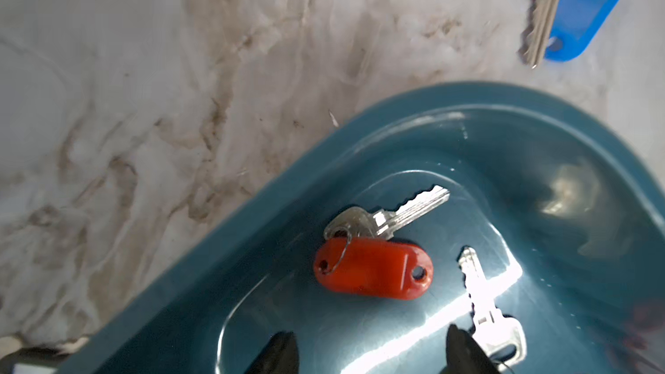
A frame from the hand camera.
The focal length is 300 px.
1. If you subtract the horizontal image position of the blue tag at (589, 1) from that of the red tag at (383, 268), measured from the left edge, is the result positive?
(A) no (B) yes
(A)
2. Scanning upward from the bottom edge of the image, which of the blue tag at (589, 1) or the red tag at (383, 268) do you hit last?
(A) the blue tag (B) the red tag
(A)
3. If objects are stored in an array ordered by image column, with index 0 at the left, which gets the last index: the blue tag at (589, 1) or the red tag at (383, 268)?
(A) the blue tag (B) the red tag
(A)
